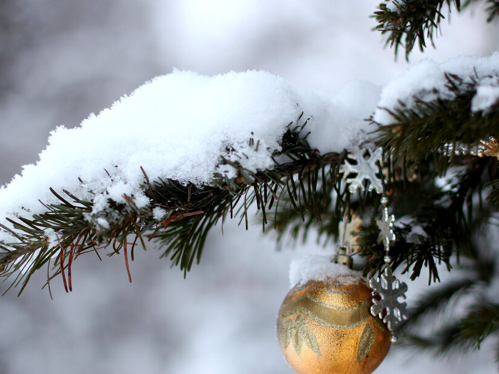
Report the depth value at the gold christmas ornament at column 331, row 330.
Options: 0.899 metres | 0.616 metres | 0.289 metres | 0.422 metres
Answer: 0.289 metres
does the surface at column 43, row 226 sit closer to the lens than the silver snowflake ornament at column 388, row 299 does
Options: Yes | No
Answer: Yes
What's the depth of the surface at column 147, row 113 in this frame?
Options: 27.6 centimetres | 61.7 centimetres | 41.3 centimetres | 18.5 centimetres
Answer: 27.6 centimetres
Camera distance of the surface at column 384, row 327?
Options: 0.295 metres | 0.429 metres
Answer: 0.295 metres
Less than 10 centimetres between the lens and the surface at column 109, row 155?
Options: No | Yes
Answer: No
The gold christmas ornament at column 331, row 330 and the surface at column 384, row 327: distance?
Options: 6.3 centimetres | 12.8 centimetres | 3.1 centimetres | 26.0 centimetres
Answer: 3.1 centimetres
